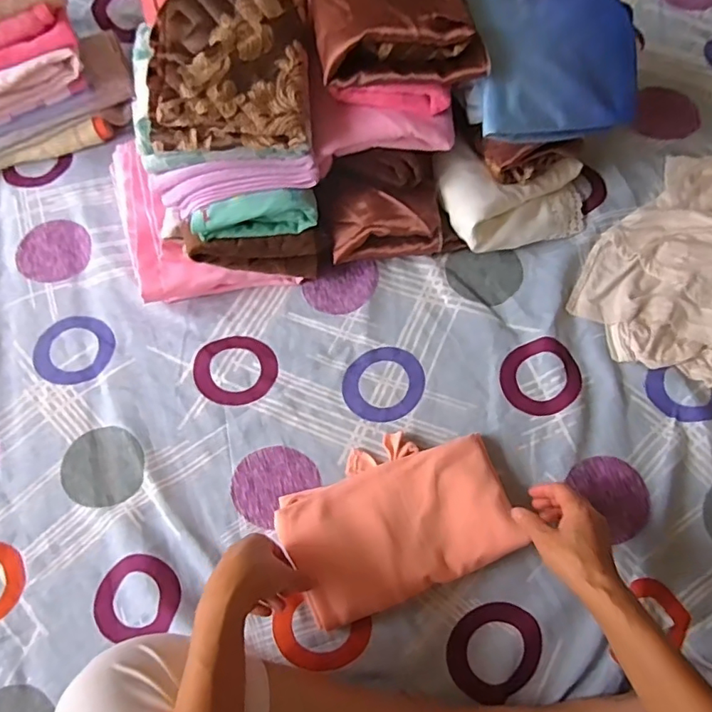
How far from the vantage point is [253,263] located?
24.05 inches

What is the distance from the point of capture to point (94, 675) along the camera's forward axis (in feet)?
1.09

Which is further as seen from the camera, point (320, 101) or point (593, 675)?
point (320, 101)

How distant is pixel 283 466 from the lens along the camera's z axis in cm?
56.0

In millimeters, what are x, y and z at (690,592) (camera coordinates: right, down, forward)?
(336, 238, 487)

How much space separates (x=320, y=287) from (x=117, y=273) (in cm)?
24.9

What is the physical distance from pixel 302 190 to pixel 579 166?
343 millimetres

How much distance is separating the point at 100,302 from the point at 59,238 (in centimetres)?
11.6

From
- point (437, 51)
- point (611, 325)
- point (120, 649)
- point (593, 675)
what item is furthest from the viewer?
point (611, 325)

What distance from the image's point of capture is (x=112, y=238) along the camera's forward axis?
2.293ft

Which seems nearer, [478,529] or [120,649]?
[120,649]

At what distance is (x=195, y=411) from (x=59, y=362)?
178 millimetres

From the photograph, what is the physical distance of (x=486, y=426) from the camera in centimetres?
57.7

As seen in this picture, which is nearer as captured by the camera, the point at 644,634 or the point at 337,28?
the point at 644,634

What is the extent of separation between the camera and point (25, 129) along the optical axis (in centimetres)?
72.4

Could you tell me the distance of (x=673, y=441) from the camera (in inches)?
21.66

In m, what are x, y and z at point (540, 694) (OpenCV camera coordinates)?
(0.175, 0.322, 0.449)

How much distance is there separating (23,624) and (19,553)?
0.07m

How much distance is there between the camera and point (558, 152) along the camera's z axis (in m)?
0.67

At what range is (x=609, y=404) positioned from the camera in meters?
0.58

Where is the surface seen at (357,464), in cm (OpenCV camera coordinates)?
(0.2, 12.1, 55.6)

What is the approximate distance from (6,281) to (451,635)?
0.67 m

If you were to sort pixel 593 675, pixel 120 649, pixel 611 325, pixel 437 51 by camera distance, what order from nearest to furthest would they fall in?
1. pixel 120 649
2. pixel 593 675
3. pixel 437 51
4. pixel 611 325
